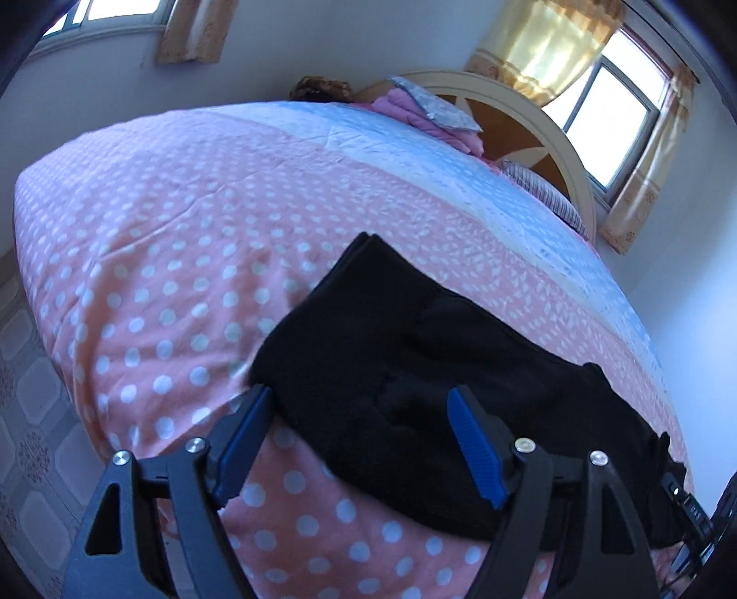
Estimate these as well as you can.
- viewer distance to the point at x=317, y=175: 29.1 centimetres
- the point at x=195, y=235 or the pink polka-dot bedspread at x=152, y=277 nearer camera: the pink polka-dot bedspread at x=152, y=277
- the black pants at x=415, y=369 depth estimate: 14.2 centimetres
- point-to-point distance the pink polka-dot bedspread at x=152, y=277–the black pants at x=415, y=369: 15.6 centimetres
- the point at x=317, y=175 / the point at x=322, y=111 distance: 55.4 centimetres
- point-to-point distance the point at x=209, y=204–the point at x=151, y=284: 9.0 centimetres
